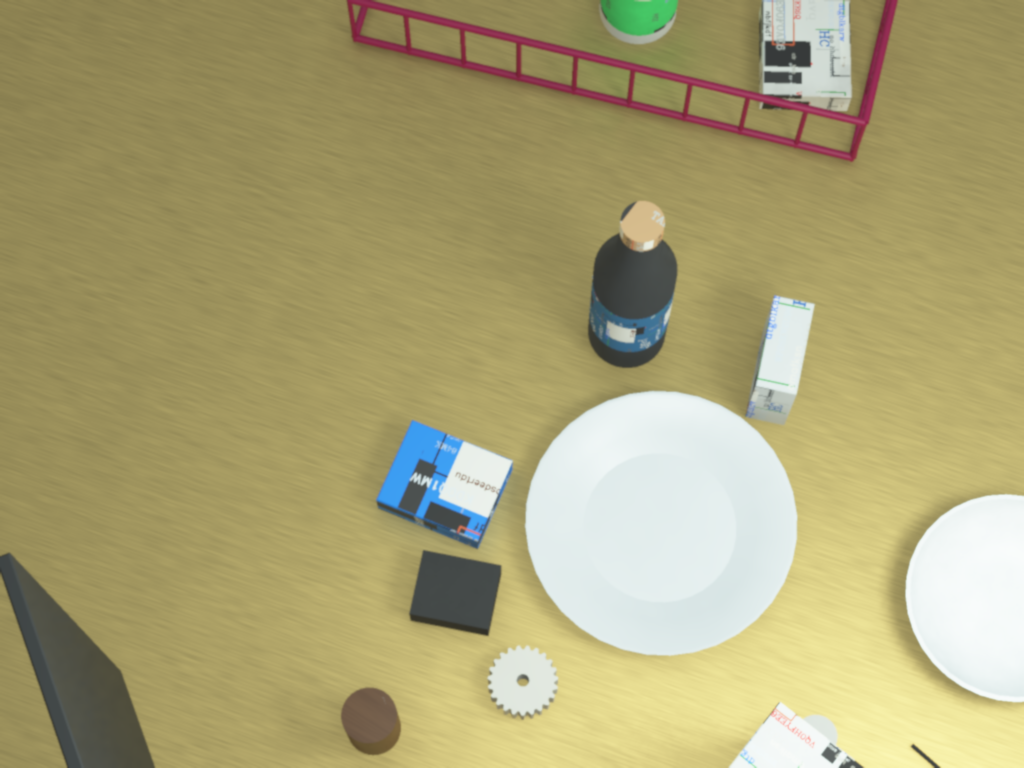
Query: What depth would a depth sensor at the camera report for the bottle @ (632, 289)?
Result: 1.60 meters
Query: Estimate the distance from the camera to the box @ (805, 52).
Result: 1.79 meters
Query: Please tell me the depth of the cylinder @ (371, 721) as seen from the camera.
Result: 1.61 meters
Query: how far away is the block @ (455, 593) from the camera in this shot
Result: 1.67 meters
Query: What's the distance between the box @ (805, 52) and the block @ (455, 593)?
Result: 0.51 meters
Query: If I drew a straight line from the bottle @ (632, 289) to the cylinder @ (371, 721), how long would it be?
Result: 0.36 meters
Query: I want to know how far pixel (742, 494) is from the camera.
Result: 1.71 meters
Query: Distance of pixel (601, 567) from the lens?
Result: 1.69 meters
